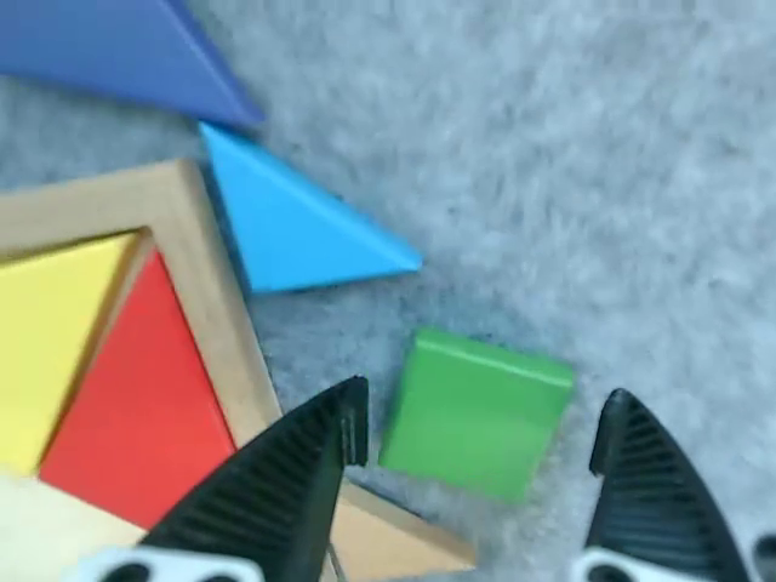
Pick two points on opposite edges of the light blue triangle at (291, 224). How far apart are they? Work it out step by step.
Physical span ≈ 2.4 cm
Opposite edges: (251, 287), (317, 185)
Span in pixels = √((317 - 251)² + (287 - 185)²) = 121 px
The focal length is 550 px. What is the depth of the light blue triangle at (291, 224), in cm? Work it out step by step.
Distance = focal length × physical span / span in pixels = 550 × 2.4 / 121 = 10.9 cm
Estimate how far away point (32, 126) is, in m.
0.107
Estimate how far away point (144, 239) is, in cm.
10.7
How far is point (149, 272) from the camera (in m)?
0.107
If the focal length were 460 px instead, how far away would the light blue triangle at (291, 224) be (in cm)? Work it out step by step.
Distance = focal length × physical span / span in pixels = 460 × 2.4 / 121 = 9.1 cm
